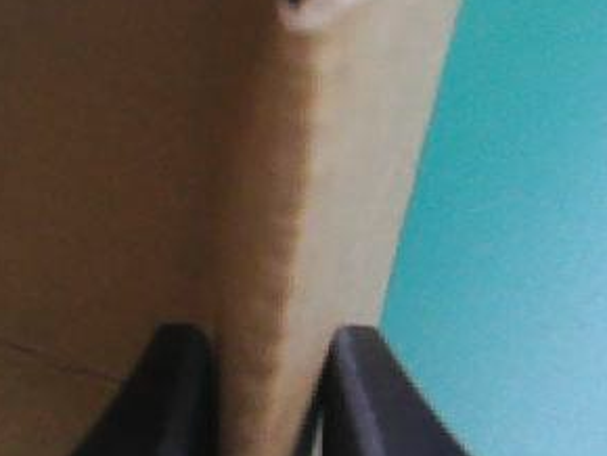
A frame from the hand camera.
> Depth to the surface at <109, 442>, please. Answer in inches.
3.6 inches or so.
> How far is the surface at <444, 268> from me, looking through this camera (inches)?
I'd say 11.4 inches.
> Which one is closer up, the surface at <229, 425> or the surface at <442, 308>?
The surface at <229, 425> is nearer.
